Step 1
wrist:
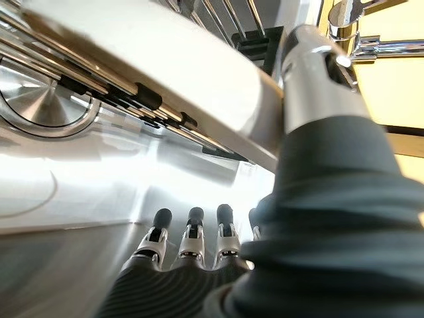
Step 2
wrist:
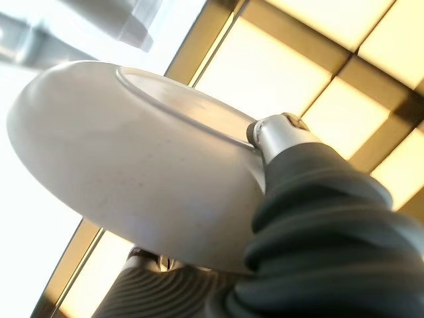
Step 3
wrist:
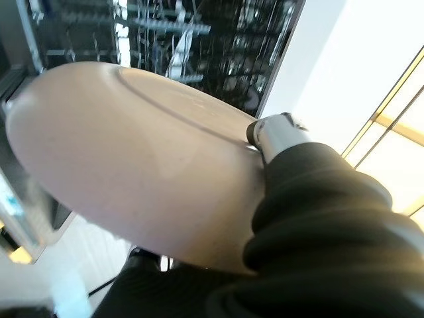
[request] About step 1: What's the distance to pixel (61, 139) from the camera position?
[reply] 0.279 meters
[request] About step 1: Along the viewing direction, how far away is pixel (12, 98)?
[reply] 0.239 meters
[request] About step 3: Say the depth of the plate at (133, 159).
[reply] 0.075 meters
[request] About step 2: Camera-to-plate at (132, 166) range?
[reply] 0.076 meters
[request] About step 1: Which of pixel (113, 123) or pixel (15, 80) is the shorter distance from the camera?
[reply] pixel (15, 80)
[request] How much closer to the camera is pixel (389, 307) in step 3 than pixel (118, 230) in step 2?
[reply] 0.038 meters
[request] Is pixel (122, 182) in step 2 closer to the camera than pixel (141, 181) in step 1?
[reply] yes
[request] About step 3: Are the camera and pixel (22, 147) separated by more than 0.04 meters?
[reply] yes
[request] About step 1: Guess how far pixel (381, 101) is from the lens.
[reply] 0.338 meters
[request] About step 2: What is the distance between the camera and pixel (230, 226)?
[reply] 0.075 meters
